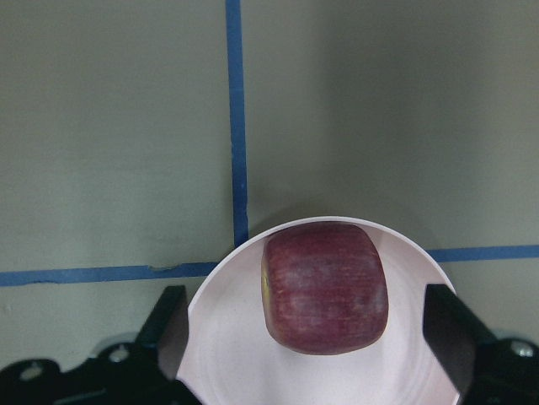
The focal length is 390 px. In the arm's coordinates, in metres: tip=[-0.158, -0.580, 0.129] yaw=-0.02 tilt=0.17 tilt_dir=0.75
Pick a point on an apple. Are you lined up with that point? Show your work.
Apple: at (324, 290)
Going straight down, the gripper lands at: (289, 266)
Offset right in the picture ≈ 0.016 m
Offset up in the picture ≈ -0.011 m
Picture right, in the arm's axes = (cos(yaw), sin(yaw)) = (cos(-0.02), sin(-0.02)) = (1.000, -0.020)
Picture up, in the arm's axes = (-sin(yaw), cos(yaw)) = (0.020, 1.000)
Move = offset right × picture right + offset up × picture up = 0.016 × (1.000, -0.020) + (-0.011) × (0.020, 1.000) = (0.016, -0.011) m
Goal = tip + move = (-0.158, -0.580) + (0.016, -0.011) = (-0.142, -0.591) m
Length of the move = √(0.016² + (-0.011)²) = 0.019 m
Lined up (within 0.02 m)? 0.019 < 0.02, so yes
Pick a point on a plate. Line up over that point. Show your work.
Plate: at (234, 364)
Going straight down, the gripper lands at: (289, 266)
Offset right in the picture ≈ -0.031 m
Offset up in the picture ≈ -0.087 m
Picture right, in the arm's axes = (cos(yaw), sin(yaw)) = (cos(-0.02), sin(-0.02)) = (1.000, -0.020)
Picture up, in the arm's axes = (-sin(yaw), cos(yaw)) = (0.020, 1.000)
Move = offset right × picture right + offset up × picture up = -0.031 × (1.000, -0.020) + (-0.087) × (0.020, 1.000) = (-0.033, -0.086) m
Goal = tip + move = (-0.158, -0.580) + (-0.033, -0.086) = (-0.191, -0.666) m
Length of the move = √((-0.033)² + (-0.086)²) = 0.092 m
Lined up before the move (within 0.02 m)? 0.092 ≥ 0.02, so no
